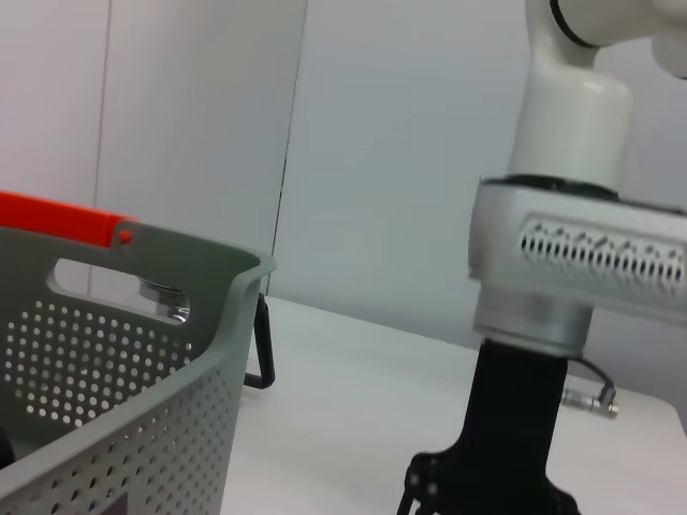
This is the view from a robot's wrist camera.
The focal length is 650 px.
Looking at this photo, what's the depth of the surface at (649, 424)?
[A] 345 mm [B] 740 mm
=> [B]
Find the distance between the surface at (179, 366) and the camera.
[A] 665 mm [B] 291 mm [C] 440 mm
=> [C]
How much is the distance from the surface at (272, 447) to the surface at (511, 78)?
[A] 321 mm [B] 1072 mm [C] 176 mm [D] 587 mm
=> [D]
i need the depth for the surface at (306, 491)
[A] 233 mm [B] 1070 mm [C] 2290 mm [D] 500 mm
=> [D]
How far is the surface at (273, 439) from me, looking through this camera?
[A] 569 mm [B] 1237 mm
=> [A]
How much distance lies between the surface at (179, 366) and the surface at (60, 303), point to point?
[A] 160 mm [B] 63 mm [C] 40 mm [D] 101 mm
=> [D]
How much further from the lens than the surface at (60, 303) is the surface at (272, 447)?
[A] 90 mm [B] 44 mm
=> [A]
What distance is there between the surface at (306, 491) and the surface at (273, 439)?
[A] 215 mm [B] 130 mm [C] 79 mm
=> [C]
